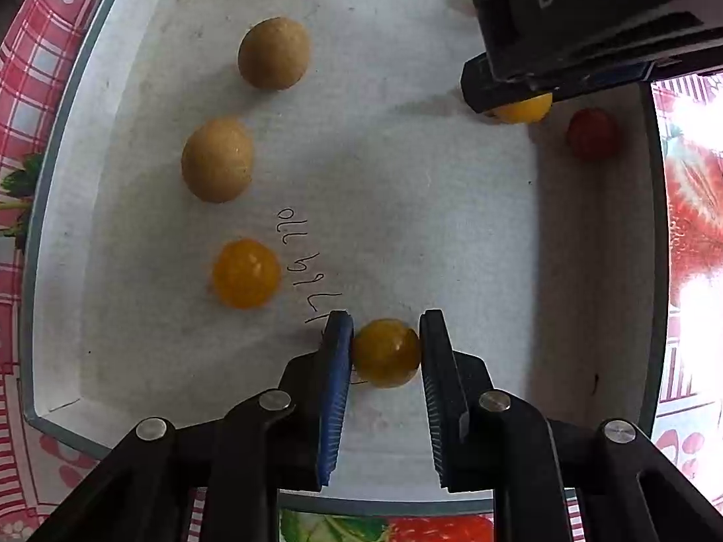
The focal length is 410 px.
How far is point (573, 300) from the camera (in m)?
0.138
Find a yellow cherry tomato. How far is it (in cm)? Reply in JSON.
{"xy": [245, 274], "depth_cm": 11.4}
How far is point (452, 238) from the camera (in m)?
0.138
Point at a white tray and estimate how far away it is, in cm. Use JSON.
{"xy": [414, 206], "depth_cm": 13.9}
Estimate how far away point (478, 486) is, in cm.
6.4
